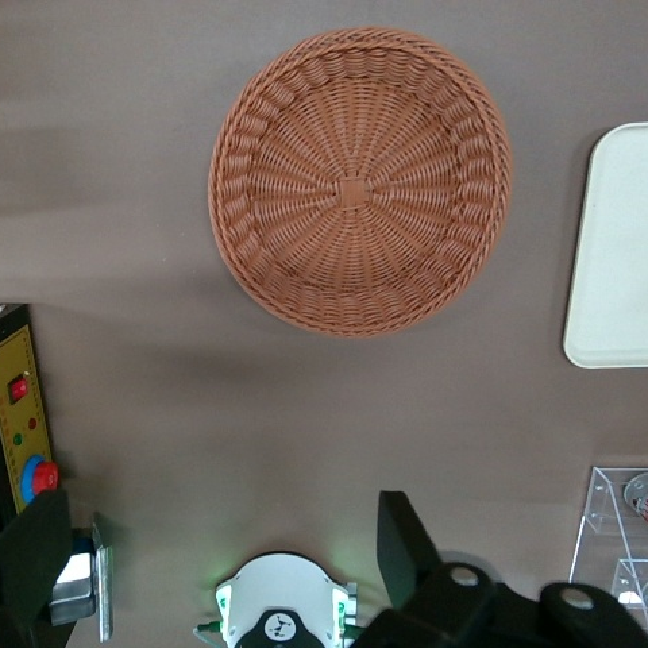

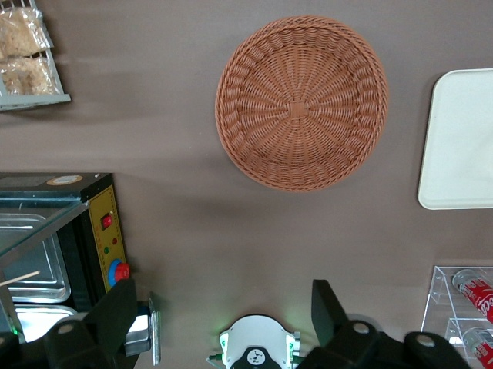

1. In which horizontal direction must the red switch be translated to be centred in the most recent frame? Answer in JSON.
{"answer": "right"}
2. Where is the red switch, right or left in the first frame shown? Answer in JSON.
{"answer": "left"}
